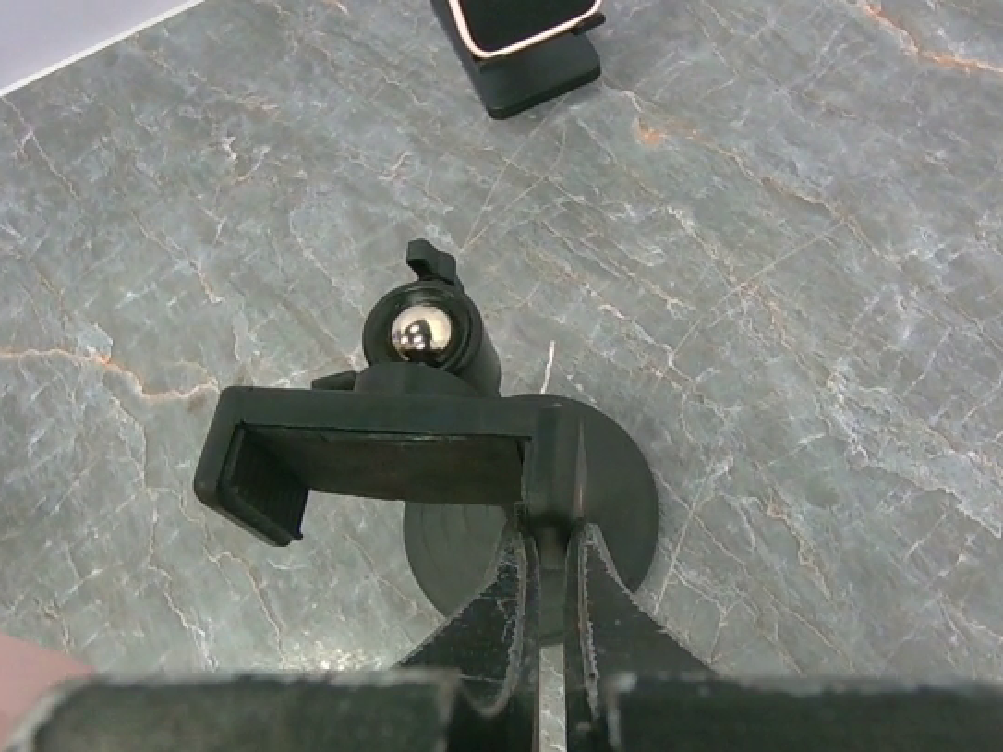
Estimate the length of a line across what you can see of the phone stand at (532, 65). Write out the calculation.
Physical size: about 8.1 cm
Opposite edges: (460, 58), (598, 72)
Size in the image = sqrt((598 - 460)^2 + (72 - 58)^2) = 139 px
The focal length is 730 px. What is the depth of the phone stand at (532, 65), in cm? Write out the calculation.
Distance from the camera = focal length * physical size / size in the image = 730 * 8.1 / 139 = 42.5 cm
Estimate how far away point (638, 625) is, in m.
0.093
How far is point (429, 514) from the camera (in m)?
0.322
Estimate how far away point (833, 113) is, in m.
0.382
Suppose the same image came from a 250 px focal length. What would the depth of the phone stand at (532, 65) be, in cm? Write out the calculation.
Distance from the camera = focal length * physical size / size in the image = 250 * 8.1 / 139 = 14.6 cm
